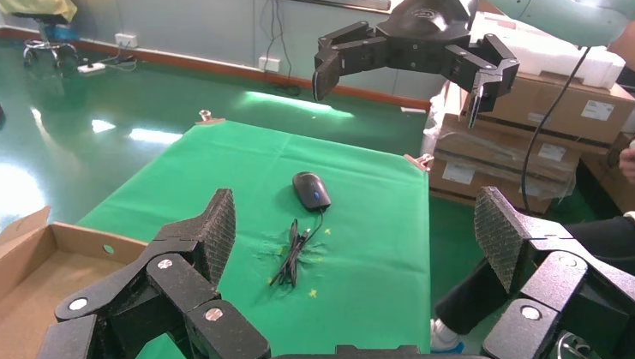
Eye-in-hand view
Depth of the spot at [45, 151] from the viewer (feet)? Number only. 6.8
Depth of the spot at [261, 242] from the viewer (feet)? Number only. 2.1
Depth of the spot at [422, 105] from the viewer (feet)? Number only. 9.4
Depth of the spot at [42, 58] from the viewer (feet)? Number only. 9.9
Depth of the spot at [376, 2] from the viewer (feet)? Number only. 8.2
